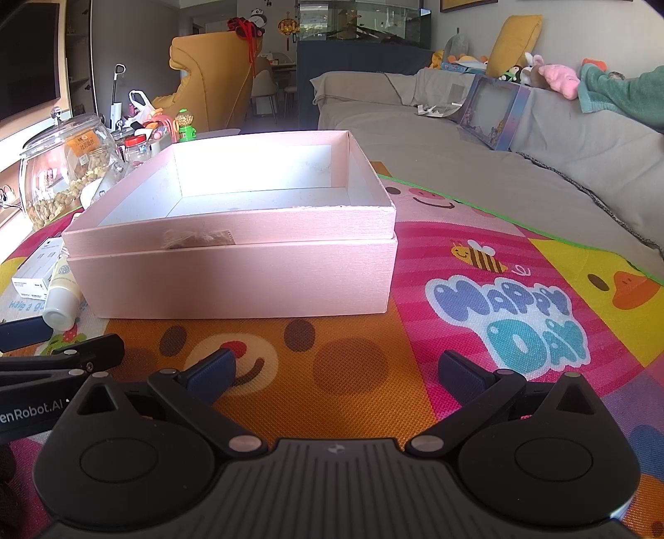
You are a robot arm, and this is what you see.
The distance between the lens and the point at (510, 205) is 0.5 meters.
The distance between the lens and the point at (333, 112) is 1.4 meters.
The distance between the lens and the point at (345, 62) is 1.7 meters.
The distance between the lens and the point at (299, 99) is 1.9 meters.
